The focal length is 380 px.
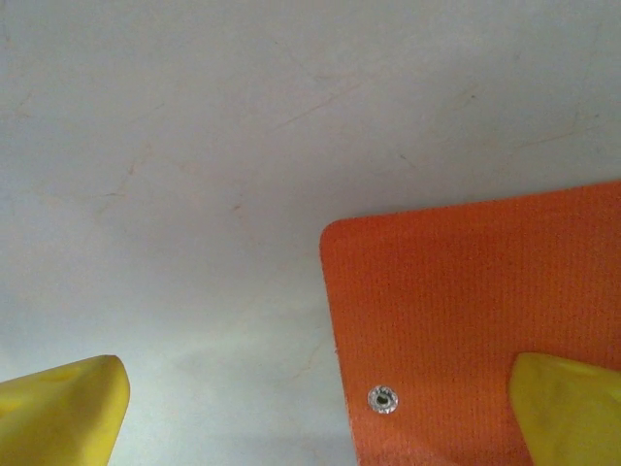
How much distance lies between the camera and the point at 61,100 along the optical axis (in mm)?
132

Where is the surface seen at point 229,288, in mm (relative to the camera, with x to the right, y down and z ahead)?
(-28, 19, 130)

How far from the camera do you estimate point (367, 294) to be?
100mm

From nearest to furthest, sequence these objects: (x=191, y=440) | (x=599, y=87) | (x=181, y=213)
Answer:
1. (x=599, y=87)
2. (x=181, y=213)
3. (x=191, y=440)

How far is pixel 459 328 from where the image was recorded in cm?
9.5

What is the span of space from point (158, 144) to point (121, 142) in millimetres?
16

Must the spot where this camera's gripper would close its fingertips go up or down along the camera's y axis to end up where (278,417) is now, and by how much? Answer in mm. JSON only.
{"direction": "down", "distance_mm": 33}

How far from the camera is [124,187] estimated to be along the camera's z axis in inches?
5.27

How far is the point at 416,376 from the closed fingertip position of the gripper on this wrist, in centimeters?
2.9

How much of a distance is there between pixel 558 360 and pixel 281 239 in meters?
0.076

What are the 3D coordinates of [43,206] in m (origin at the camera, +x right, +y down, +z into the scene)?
(-0.109, -0.011, 0.153)

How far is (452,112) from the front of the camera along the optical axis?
0.089 m

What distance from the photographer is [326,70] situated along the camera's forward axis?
9.7 cm

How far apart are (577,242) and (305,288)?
72 mm

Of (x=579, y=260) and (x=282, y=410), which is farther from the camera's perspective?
(x=282, y=410)

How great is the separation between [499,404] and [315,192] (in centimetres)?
7.4

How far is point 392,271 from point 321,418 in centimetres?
6.8

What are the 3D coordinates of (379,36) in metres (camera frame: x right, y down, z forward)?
(0.016, -0.046, 0.090)

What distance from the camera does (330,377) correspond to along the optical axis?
125mm

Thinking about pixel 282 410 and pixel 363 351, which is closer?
pixel 363 351

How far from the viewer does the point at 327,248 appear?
4.03 inches

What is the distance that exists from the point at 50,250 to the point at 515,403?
0.177 m

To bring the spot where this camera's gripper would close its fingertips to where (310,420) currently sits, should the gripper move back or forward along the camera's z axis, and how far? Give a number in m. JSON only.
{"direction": "forward", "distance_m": 0.041}

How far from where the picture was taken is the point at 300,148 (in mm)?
105

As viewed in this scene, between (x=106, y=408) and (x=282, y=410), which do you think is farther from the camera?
(x=282, y=410)

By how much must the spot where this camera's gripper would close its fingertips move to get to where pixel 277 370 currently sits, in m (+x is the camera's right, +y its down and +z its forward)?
(-0.013, 0.013, 0.039)

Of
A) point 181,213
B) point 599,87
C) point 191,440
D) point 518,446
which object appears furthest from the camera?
point 191,440
